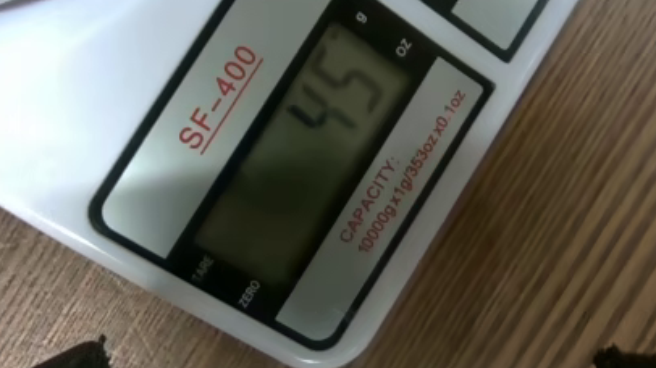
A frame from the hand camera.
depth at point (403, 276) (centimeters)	11.2
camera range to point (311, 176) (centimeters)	10.7
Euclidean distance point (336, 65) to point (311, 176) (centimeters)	2.3
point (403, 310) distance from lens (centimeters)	12.7
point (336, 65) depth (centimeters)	10.6
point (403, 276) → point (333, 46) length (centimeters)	5.0
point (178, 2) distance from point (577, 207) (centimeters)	10.3
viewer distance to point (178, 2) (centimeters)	10.1
